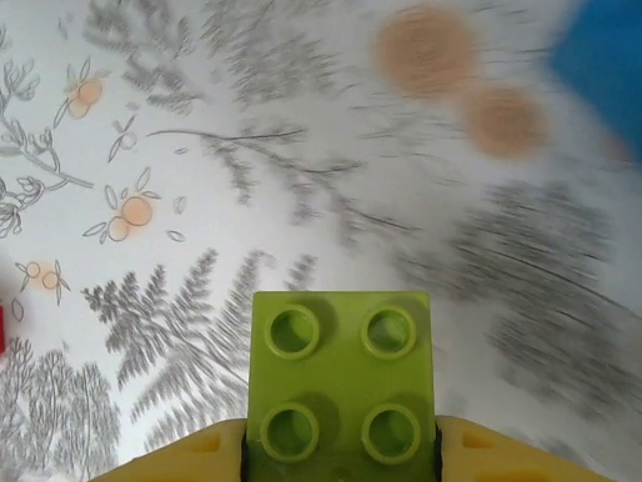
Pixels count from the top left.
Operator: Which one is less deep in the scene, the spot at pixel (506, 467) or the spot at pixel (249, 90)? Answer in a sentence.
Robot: The spot at pixel (506, 467) is nearer.
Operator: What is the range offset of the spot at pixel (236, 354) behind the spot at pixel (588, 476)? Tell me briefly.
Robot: Around 11.3 cm, I think.
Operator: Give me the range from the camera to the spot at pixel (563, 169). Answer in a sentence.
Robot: It's roughly 17.6 cm from the lens.
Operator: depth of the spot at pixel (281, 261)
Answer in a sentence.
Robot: It's about 18.3 cm away.
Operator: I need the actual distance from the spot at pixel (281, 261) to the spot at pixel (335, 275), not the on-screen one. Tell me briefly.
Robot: roughly 2.1 cm
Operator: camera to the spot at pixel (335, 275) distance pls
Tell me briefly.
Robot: About 17.9 cm from the camera.
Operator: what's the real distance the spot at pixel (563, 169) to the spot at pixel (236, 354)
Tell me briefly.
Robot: Straight line: 13.7 cm.
